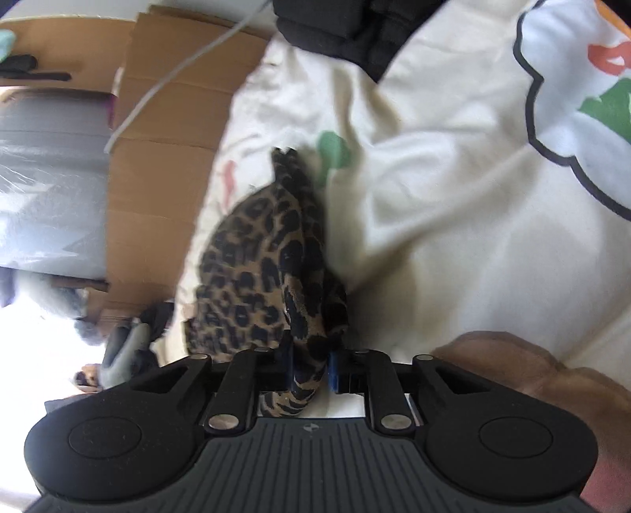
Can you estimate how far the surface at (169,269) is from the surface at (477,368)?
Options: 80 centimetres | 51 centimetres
80 centimetres
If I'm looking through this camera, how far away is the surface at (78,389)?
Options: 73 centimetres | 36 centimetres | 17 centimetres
73 centimetres
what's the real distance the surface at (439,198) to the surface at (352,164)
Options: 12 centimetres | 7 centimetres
7 centimetres
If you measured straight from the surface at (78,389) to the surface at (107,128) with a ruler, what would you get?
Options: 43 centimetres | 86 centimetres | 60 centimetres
86 centimetres
